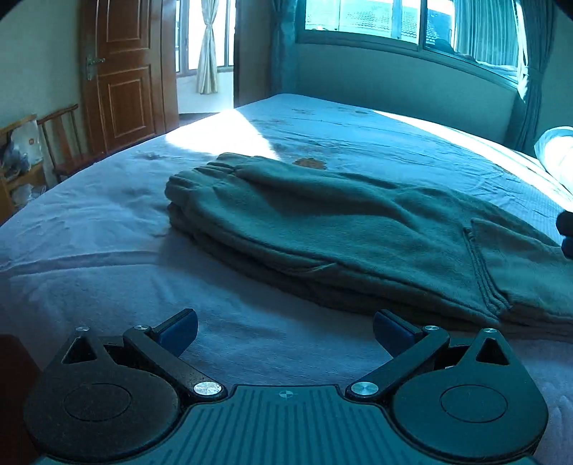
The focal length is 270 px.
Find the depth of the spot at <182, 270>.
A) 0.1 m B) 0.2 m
B) 0.2 m
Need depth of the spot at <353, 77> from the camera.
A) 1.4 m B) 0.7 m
A) 1.4 m
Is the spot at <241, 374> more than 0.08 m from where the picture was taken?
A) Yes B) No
A) Yes
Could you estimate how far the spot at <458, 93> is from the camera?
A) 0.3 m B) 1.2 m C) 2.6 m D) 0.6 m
B) 1.2 m
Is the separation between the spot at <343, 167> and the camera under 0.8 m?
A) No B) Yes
B) Yes
